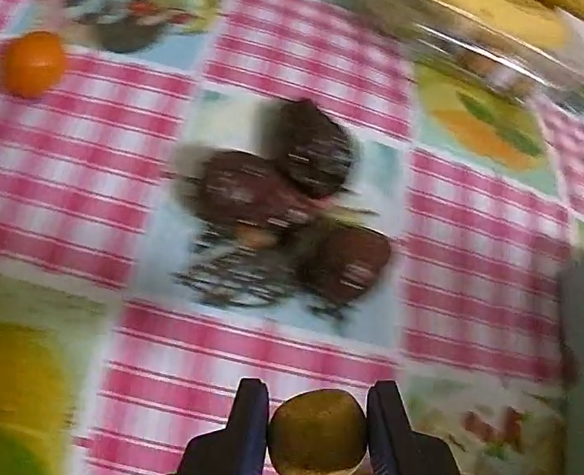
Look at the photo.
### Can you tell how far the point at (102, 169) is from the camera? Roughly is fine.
22 centimeters

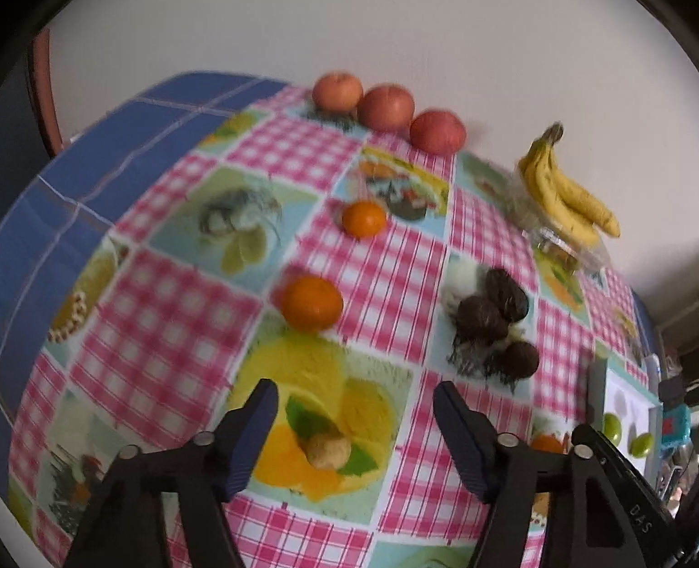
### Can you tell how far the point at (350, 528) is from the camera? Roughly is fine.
12 centimeters

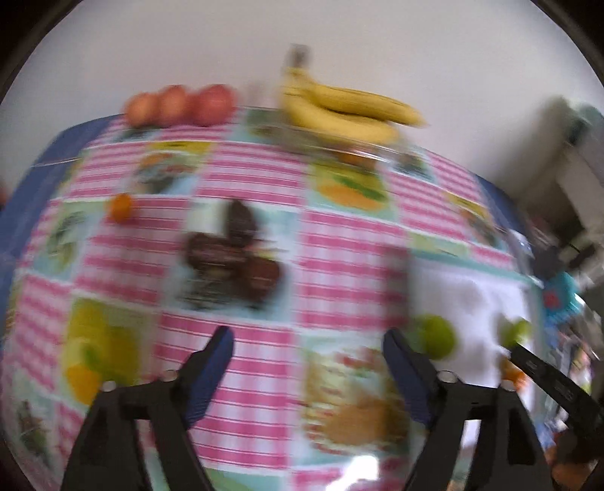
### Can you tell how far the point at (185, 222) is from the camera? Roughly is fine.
21 centimeters

